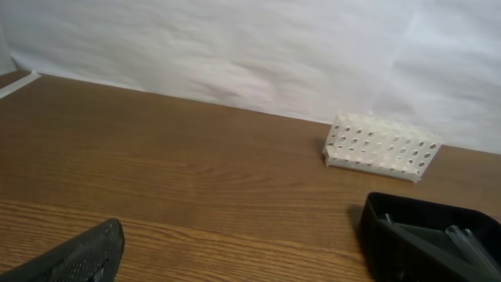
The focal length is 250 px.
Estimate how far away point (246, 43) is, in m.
0.567
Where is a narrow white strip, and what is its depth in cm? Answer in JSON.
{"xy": [28, 78], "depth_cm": 59.9}
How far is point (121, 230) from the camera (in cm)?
9.9
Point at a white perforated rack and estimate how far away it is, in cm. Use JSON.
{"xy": [374, 145], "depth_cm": 46.1}
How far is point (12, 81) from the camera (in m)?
0.572
